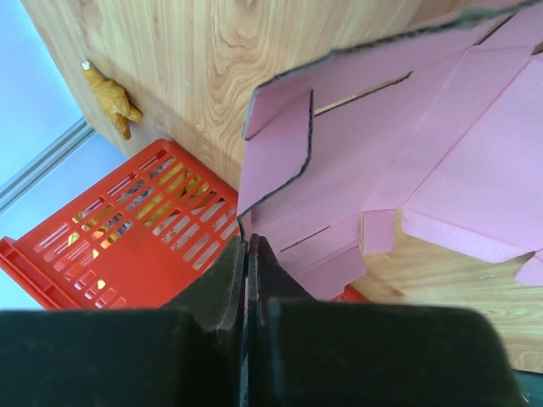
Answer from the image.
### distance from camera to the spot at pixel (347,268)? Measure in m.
The camera is 0.229 m from the spot at pixel (347,268).

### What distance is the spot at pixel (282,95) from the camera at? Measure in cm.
It's about 10.1 cm away.

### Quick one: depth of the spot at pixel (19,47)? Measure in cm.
I'd say 53.0 cm.

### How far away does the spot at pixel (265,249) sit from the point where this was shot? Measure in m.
0.124 m from the camera.

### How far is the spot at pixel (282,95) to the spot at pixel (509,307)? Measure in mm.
About 277 mm, straight-line.

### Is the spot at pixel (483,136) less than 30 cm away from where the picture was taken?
Yep

